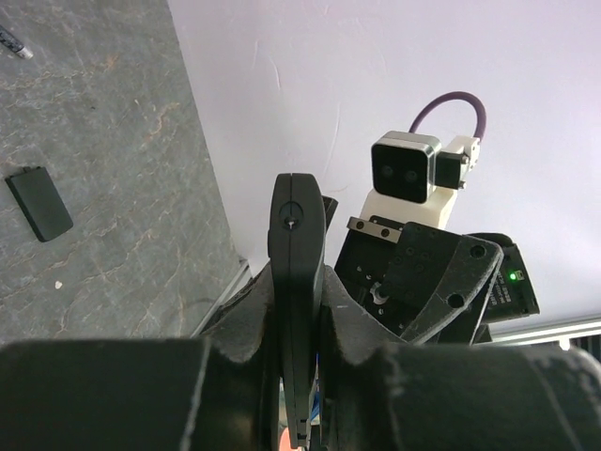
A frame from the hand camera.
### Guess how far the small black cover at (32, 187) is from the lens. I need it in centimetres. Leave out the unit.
29.4

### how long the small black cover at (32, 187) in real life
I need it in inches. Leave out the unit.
2.2

